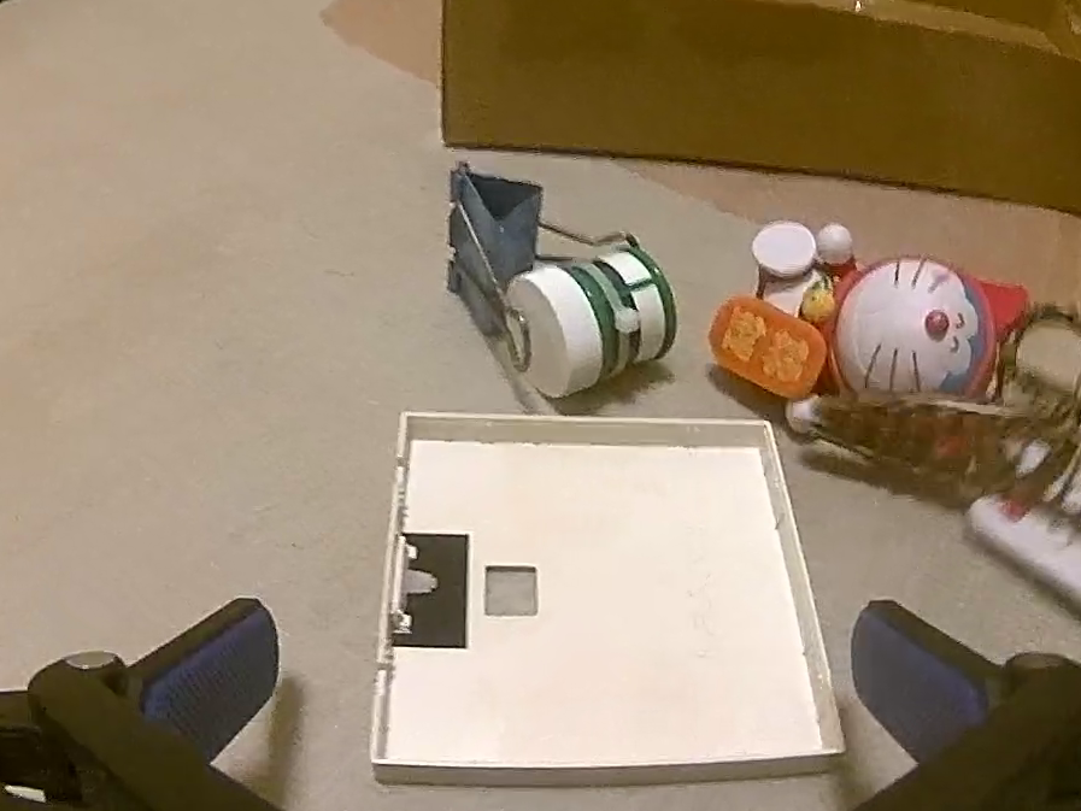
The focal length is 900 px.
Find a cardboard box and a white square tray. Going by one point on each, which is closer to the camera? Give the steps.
Cardboard box: at (832, 95), depth ≈ 28.6 cm
White square tray: at (604, 589), depth ≈ 18.6 cm
Compare the depths: 18.6 < 28.6
Answer: white square tray
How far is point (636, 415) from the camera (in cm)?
22.6
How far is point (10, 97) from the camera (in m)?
0.331
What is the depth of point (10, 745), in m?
0.078
